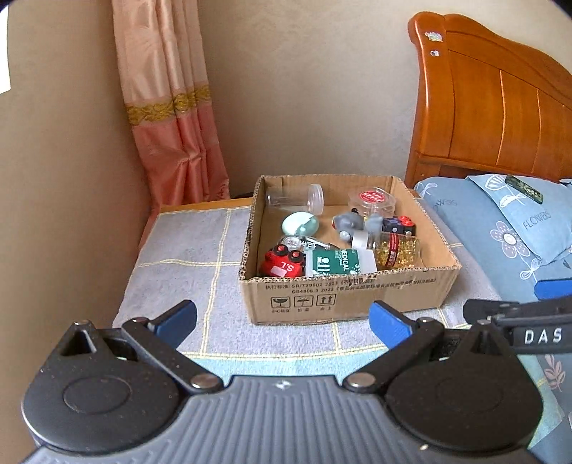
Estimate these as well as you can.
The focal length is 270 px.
- foreground pick, the open cardboard box near x=343, y=296 vs the pink curtain near x=172, y=107: the open cardboard box
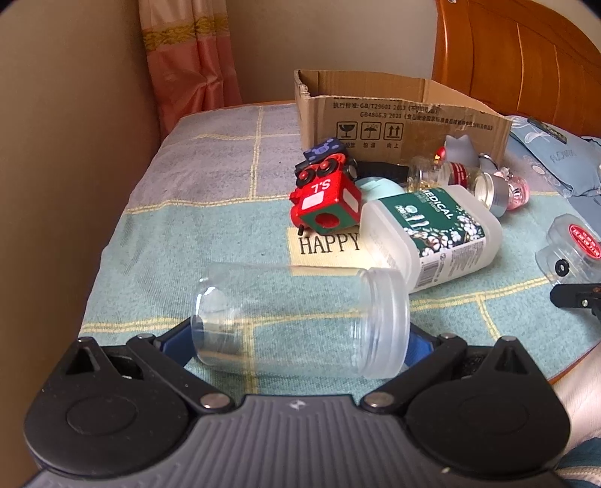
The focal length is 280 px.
- foreground pick, the white medical bottle near x=432, y=233 vs the open cardboard box near x=394, y=116: the white medical bottle
